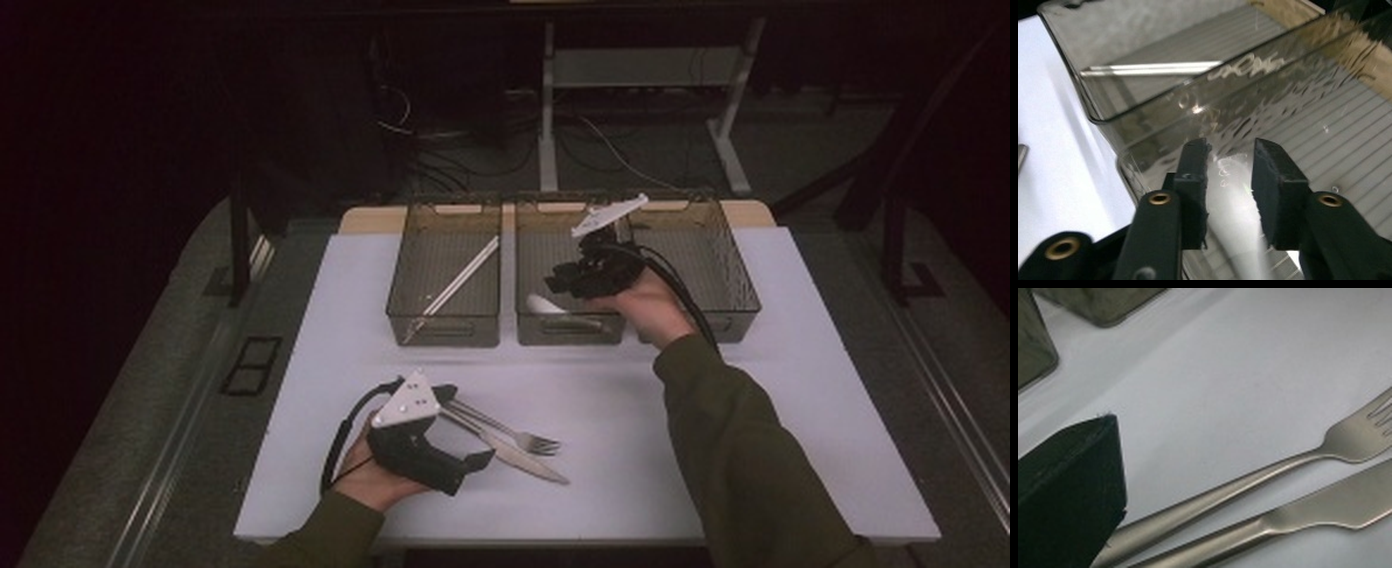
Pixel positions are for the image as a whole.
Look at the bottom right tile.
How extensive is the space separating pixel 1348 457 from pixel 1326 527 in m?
0.034

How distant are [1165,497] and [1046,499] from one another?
99 mm

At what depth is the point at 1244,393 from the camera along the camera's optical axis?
0.652ft

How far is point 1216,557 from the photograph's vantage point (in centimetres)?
14.8

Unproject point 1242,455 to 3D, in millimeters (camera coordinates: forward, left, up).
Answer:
(176, -17, -12)

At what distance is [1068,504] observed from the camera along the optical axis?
77 mm

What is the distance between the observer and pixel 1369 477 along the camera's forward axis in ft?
0.529

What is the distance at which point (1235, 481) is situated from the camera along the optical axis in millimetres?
167

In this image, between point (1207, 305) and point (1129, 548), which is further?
point (1207, 305)

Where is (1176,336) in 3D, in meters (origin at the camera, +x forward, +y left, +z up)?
(0.229, 0.015, 0.052)

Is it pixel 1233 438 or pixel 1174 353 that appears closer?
pixel 1233 438

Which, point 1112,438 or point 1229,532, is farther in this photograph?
point 1229,532

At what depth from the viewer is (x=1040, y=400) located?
0.677 ft

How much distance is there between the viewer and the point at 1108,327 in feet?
0.774

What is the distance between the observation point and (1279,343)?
0.720 ft

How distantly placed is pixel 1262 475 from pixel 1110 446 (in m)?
0.093

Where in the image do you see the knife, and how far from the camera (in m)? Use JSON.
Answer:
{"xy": [1371, 494], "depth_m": 0.157}

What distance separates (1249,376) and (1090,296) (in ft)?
0.310

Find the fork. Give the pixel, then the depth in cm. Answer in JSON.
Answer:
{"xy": [1371, 425], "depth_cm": 17.9}
